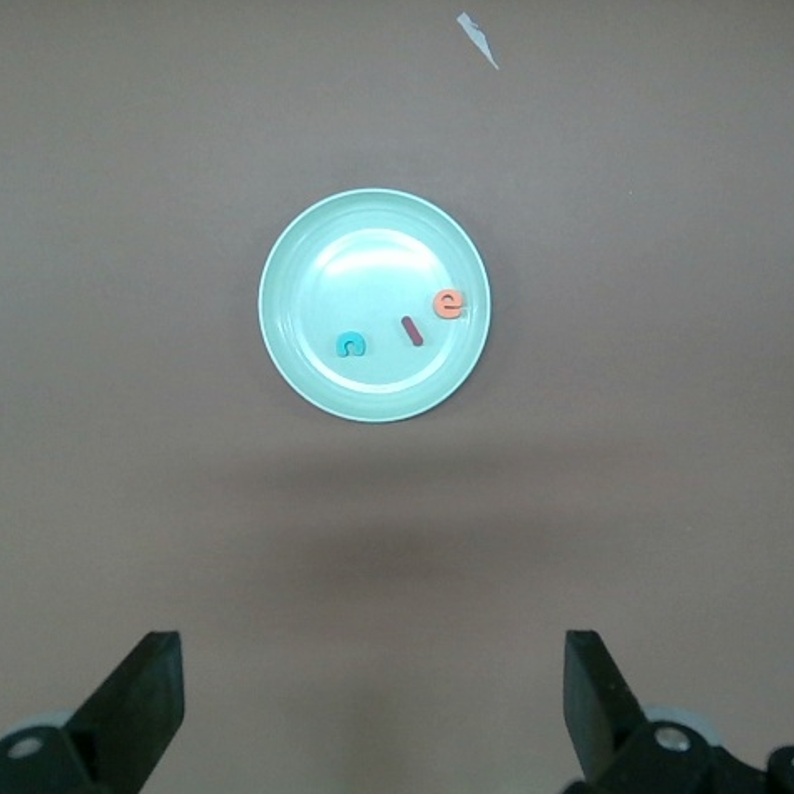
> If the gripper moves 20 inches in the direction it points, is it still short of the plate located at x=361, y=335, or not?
No.
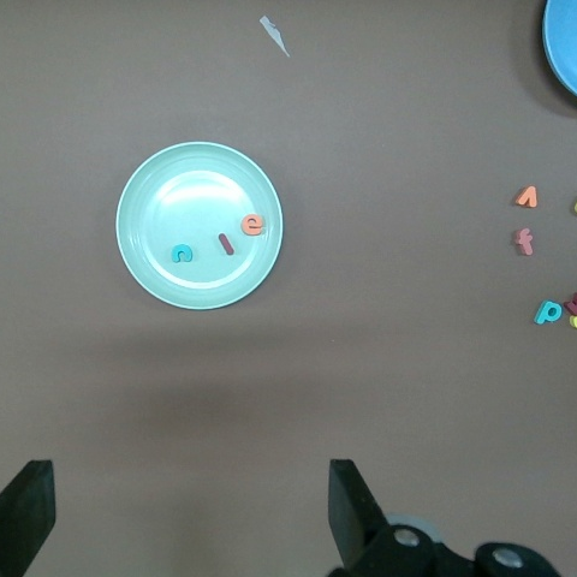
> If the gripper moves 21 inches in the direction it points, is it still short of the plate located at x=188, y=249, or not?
No.
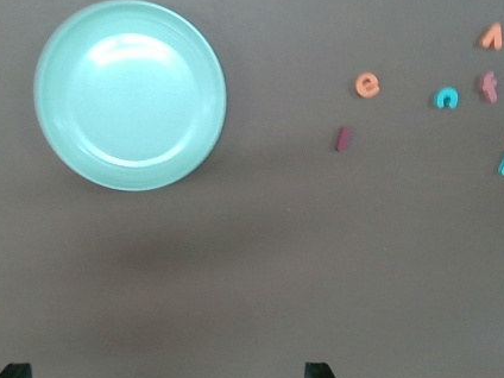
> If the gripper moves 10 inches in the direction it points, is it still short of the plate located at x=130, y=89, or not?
Yes.
